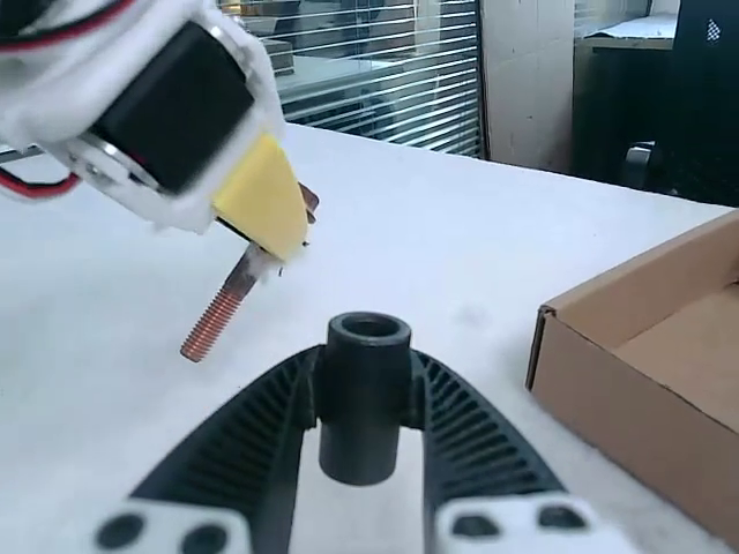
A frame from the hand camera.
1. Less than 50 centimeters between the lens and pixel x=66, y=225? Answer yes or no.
yes
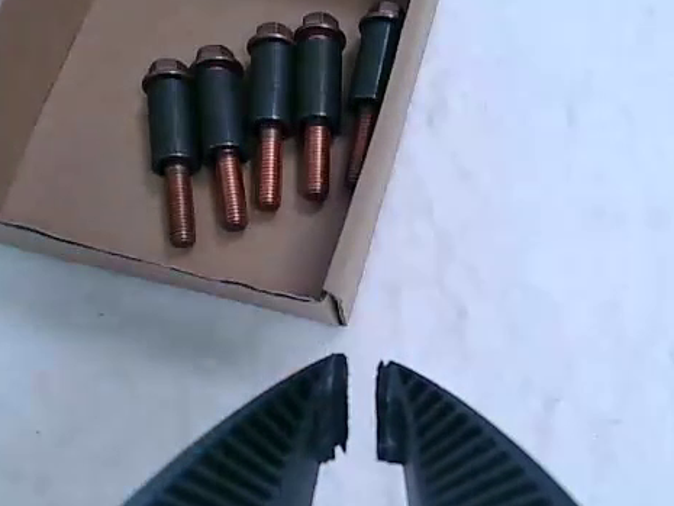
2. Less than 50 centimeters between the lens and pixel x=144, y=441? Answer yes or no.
yes
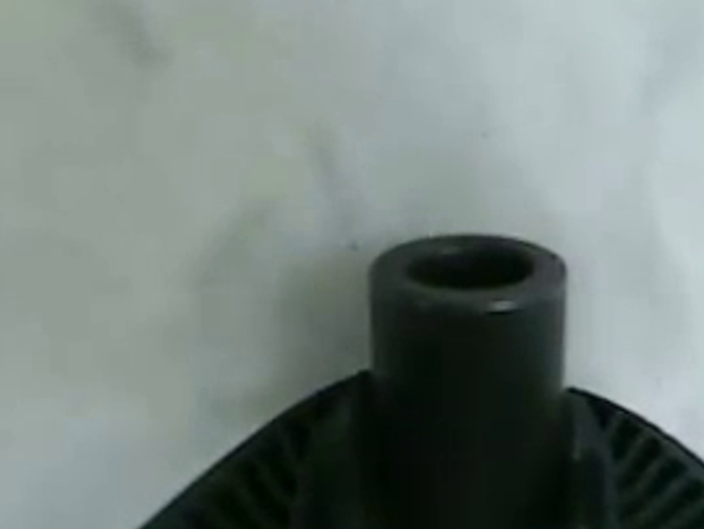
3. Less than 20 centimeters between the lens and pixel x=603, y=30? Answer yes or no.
yes
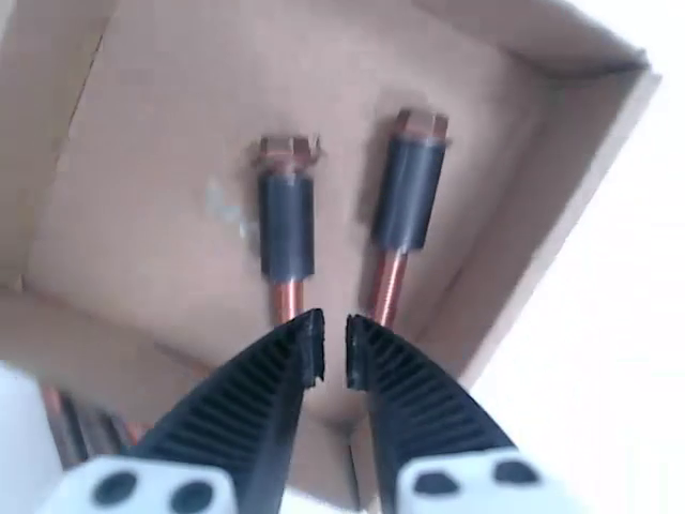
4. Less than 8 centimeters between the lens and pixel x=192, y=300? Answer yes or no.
no
